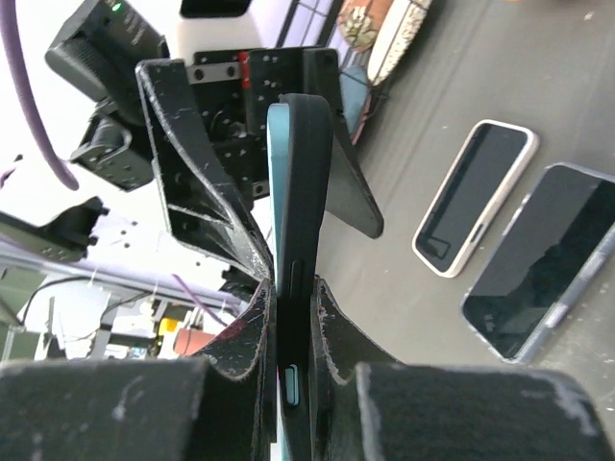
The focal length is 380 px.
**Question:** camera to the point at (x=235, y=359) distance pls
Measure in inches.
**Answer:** ~2.9 inches.

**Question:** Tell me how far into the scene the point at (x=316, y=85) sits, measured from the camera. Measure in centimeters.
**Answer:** ~23.1 centimeters.

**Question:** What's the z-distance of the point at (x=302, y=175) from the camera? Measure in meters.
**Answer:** ~0.105 meters.

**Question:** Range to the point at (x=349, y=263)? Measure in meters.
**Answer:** ~0.557 meters.

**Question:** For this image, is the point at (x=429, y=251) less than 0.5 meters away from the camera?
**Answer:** Yes.

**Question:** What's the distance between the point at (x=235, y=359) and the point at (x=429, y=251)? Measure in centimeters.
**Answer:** ~34.8 centimeters.

